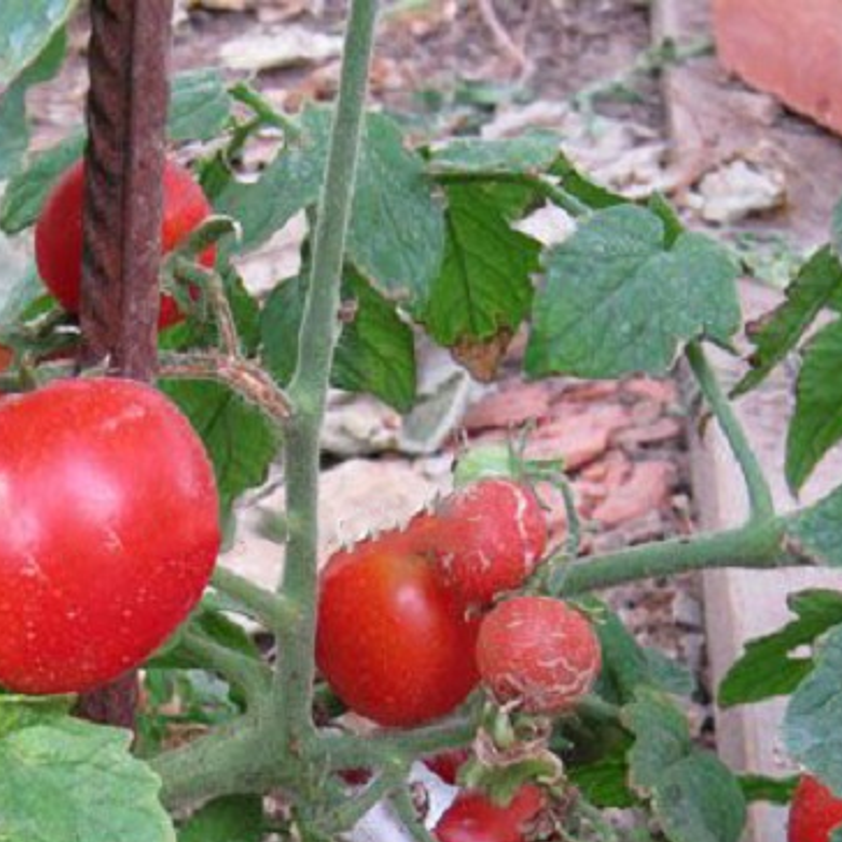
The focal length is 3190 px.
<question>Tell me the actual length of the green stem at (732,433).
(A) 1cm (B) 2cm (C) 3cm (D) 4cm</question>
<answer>(D)</answer>
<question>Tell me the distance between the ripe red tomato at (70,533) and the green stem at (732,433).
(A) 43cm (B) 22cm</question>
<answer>(B)</answer>
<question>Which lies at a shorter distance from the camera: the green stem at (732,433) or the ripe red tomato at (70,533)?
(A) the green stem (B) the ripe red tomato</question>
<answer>(B)</answer>
